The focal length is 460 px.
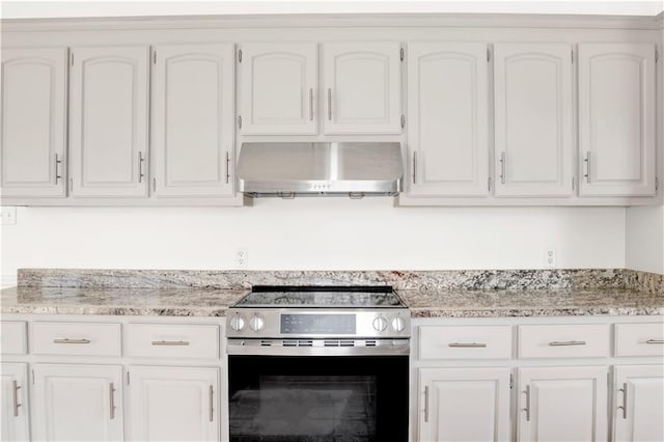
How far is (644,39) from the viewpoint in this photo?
236 cm

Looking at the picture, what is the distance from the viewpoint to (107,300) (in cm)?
227

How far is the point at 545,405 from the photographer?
2049 mm

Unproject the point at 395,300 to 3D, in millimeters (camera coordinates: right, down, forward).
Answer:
(316, 394, 2258)

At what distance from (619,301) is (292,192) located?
167 centimetres

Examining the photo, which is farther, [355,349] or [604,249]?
[604,249]

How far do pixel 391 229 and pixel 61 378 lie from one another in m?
1.81

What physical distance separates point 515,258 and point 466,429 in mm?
1042

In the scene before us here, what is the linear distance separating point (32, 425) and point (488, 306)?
2.19 m

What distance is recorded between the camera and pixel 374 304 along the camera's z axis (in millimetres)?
2193

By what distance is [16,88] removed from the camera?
94.3 inches

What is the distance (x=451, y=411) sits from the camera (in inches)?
80.2

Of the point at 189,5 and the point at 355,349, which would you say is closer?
the point at 355,349

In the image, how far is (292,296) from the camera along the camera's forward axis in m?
2.44

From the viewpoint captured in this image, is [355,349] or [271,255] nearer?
[355,349]

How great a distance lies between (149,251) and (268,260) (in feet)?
2.29

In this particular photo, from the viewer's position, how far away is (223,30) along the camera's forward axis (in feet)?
7.75

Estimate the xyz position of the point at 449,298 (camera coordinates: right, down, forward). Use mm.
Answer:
(602, 395, 2326)

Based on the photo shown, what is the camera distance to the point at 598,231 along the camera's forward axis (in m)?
2.66

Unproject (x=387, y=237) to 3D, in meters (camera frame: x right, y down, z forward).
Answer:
(0.32, 0.09, 2.65)

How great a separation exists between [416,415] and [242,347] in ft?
2.76
